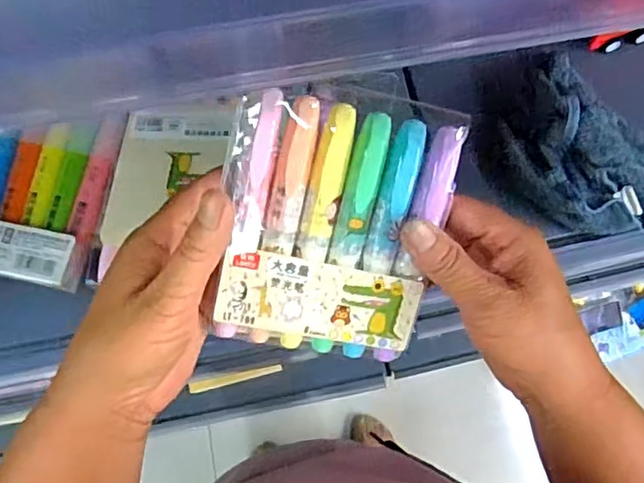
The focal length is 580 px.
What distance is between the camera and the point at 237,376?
1258 millimetres

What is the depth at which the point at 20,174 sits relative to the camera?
1.518ft

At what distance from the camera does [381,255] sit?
0.330 meters

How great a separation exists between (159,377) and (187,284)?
0.183 feet

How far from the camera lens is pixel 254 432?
1386 millimetres

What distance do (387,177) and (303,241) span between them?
0.059 metres

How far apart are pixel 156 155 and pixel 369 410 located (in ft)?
3.455

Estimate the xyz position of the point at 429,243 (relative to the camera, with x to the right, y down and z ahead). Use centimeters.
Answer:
(5.7, 0.1, 30.5)

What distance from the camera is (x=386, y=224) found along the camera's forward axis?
12.57 inches

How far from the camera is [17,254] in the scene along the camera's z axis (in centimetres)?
43.3

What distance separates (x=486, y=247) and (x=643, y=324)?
1101 millimetres

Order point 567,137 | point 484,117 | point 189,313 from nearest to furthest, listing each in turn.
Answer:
point 189,313
point 567,137
point 484,117

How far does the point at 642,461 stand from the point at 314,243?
209 mm

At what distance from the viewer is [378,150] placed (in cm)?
31.1

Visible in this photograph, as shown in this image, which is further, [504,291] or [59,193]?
[59,193]

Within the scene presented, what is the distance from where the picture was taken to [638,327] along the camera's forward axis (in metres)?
1.237

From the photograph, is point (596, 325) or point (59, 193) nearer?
point (59, 193)

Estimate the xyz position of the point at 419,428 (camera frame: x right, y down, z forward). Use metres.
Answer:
(0.223, 0.426, 1.334)

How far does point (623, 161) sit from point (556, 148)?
4.9cm

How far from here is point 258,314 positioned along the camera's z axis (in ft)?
1.083

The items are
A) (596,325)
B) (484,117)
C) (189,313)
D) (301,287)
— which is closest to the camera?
(189,313)

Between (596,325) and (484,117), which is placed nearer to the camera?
(484,117)

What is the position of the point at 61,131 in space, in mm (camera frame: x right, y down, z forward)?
(-204, -87, 459)
